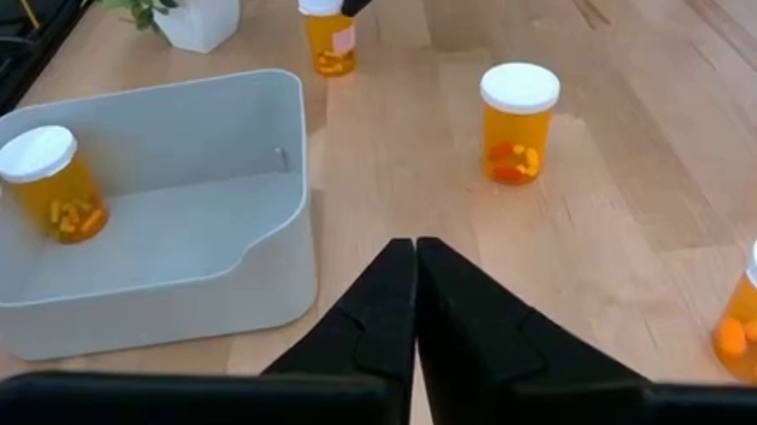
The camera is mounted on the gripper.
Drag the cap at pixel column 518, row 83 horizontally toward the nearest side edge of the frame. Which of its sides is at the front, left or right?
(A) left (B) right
B
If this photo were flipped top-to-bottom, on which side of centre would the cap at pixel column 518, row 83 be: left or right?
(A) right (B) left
A
